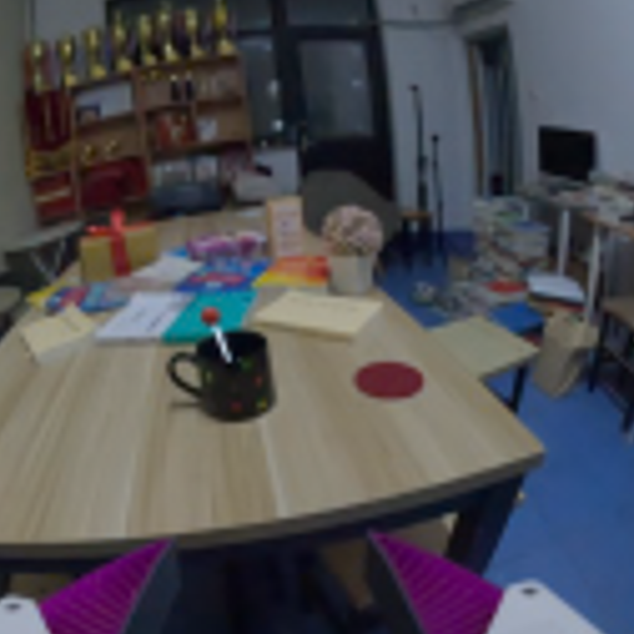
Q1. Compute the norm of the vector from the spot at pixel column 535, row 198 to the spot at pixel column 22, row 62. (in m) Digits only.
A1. 3.90

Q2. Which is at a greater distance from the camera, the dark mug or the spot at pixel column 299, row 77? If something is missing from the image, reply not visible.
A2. spot at pixel column 299, row 77

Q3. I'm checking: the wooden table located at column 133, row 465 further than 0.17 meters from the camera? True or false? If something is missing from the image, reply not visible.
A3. true

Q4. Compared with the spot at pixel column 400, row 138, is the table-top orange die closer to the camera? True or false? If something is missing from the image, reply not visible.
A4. not visible

